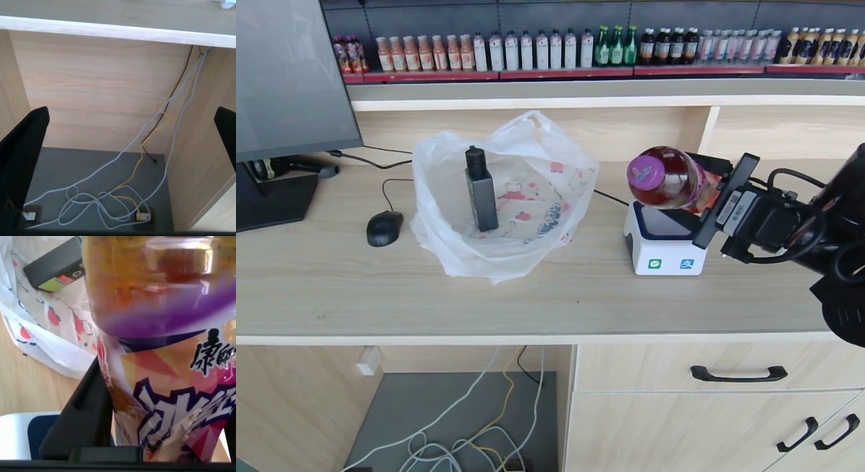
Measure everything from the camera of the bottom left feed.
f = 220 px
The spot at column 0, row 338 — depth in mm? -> 242
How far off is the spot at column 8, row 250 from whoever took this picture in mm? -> 320
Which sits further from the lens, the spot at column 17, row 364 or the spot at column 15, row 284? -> spot at column 15, row 284
